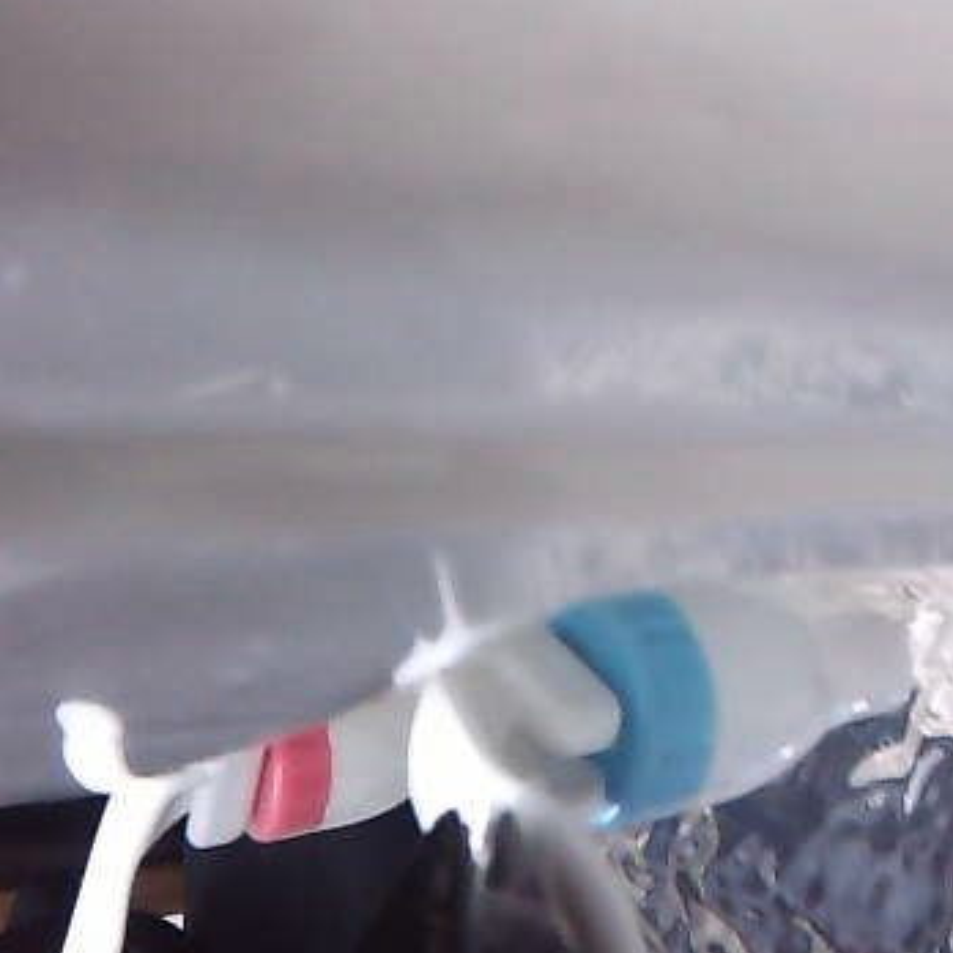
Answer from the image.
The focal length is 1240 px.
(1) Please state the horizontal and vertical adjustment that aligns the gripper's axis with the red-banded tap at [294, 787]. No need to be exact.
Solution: 40 millimeters left, 89 millimeters down.
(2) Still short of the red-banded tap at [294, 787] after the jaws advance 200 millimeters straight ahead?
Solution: No.
